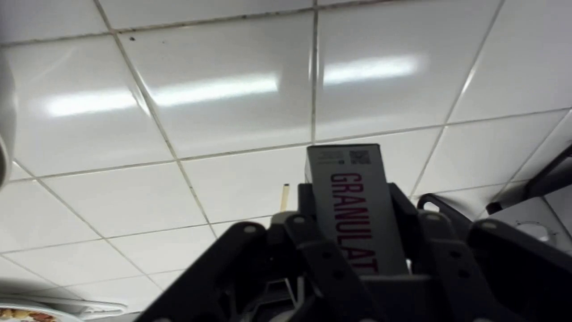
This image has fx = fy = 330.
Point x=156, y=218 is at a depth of 0.326 metres.
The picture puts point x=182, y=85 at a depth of 0.207 metres.
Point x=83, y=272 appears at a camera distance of 0.406 metres.
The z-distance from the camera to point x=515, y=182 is 0.353 metres.
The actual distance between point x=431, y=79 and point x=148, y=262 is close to 0.370 metres.
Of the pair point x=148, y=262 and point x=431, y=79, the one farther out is point x=148, y=262.
